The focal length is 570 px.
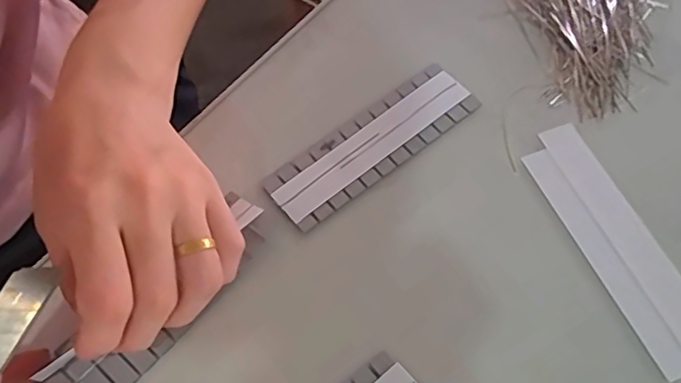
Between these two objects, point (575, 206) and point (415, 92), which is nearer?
point (575, 206)

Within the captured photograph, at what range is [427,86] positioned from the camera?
32.7cm

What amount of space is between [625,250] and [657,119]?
8.4cm

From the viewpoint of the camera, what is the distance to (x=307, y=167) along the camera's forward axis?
0.30 metres

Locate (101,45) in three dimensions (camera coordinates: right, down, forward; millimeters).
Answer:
(-115, -70, 274)

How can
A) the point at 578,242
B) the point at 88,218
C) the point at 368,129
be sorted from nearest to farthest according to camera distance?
the point at 88,218, the point at 578,242, the point at 368,129

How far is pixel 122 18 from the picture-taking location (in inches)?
11.24

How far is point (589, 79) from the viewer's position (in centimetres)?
32.8

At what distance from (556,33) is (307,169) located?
0.549ft

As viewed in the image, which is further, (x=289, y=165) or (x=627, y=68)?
(x=627, y=68)

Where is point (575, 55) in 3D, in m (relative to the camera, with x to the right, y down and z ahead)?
(0.131, -0.076, 0.335)

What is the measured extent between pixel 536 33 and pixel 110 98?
241 mm

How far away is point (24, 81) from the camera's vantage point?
0.36 meters

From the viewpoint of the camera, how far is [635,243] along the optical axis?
0.922 ft

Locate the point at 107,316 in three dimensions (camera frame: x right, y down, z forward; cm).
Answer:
(-8.9, 4.8, 20.8)

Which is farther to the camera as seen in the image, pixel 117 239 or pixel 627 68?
pixel 627 68

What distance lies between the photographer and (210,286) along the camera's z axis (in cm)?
23.2

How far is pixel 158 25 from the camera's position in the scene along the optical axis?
11.86 inches

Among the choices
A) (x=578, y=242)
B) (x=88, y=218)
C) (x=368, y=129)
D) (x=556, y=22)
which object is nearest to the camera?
(x=88, y=218)

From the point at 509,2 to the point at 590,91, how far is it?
7.9 cm

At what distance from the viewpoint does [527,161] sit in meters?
0.30

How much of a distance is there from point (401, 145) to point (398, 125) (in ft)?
0.04

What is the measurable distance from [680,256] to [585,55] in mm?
124
